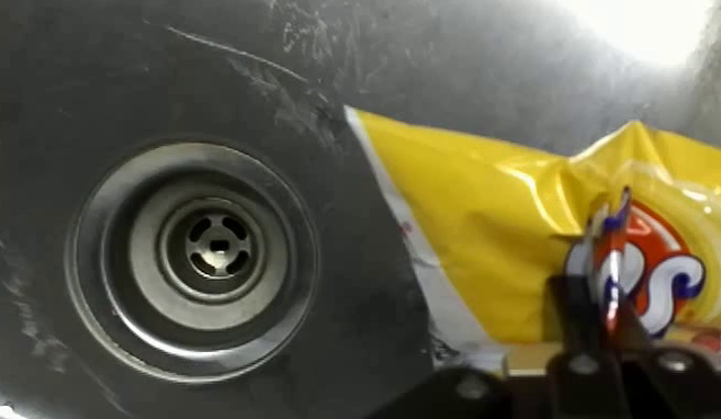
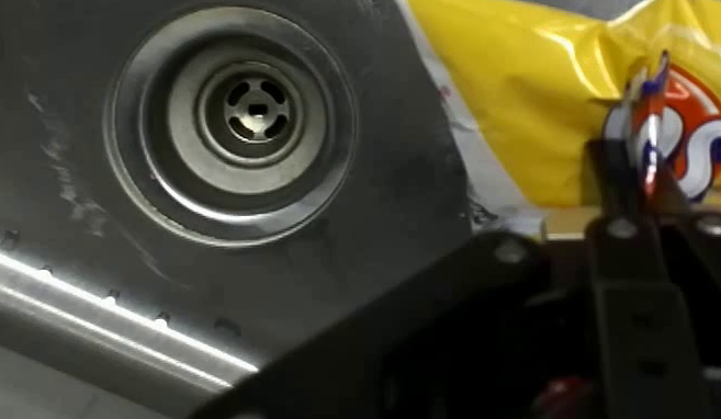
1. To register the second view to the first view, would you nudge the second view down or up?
down
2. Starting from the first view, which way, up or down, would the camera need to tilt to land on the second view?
down
